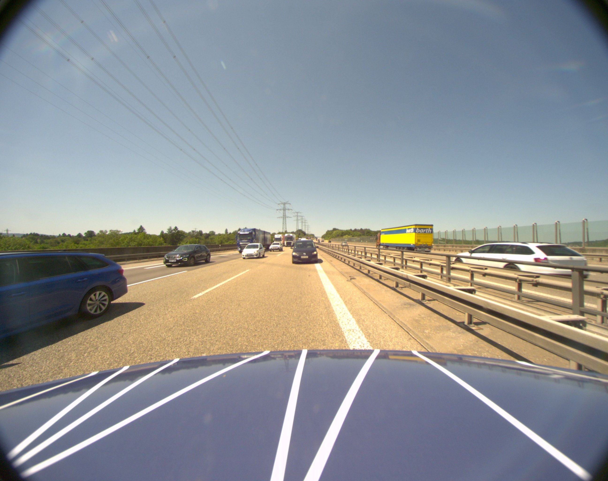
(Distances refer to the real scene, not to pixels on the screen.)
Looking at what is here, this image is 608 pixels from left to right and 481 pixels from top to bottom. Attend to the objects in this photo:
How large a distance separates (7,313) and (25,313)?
0.74 feet

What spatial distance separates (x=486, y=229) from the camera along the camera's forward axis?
93.6 feet

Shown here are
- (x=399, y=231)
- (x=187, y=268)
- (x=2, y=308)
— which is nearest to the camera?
(x=2, y=308)

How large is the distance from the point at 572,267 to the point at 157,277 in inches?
632

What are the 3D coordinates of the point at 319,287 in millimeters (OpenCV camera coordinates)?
(516, 1553, 7492)

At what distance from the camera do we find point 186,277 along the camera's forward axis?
10.7 m

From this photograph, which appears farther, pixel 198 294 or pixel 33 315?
pixel 198 294

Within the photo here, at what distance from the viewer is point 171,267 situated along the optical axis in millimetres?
15161

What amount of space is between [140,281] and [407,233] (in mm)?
32182

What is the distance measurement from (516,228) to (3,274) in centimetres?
3560

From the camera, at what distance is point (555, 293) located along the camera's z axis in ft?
12.9

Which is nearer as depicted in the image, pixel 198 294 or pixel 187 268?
pixel 198 294

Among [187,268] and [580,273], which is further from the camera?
[187,268]

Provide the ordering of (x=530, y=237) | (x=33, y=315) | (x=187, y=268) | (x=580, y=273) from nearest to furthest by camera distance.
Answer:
(x=33, y=315) < (x=580, y=273) < (x=187, y=268) < (x=530, y=237)

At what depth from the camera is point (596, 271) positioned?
18.3 feet

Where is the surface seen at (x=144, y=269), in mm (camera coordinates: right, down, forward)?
(-11249, 1817, 14921)

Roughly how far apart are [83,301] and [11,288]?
105 cm

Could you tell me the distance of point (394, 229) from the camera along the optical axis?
36.8m

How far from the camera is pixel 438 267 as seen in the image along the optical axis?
24.6ft

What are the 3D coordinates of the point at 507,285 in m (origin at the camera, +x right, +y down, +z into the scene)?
(5.07, 1.07, 5.34)

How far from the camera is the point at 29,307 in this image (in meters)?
3.45

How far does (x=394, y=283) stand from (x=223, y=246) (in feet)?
137

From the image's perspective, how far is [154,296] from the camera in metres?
7.03
